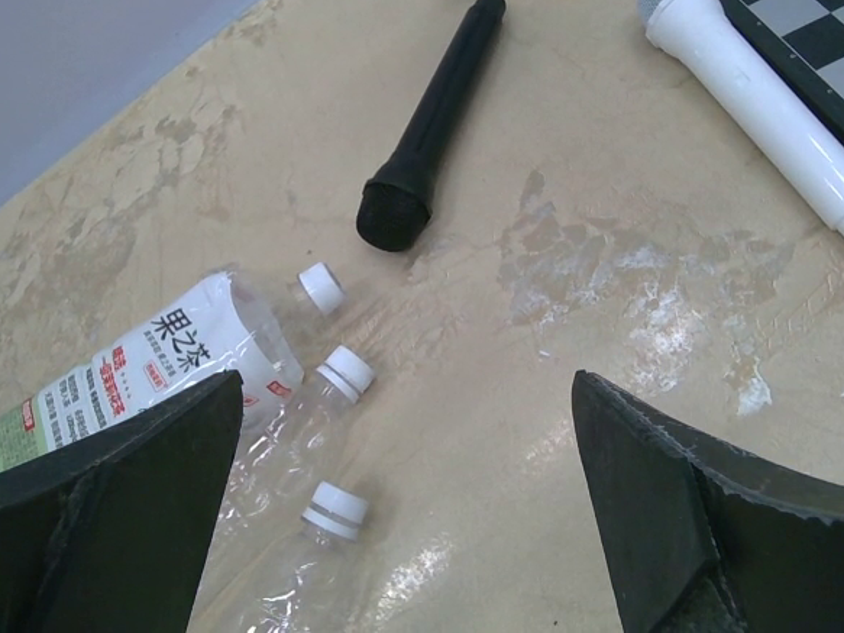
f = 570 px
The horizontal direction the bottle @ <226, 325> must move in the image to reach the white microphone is right.
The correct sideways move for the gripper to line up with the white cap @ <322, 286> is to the left.
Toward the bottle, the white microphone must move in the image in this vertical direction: down.
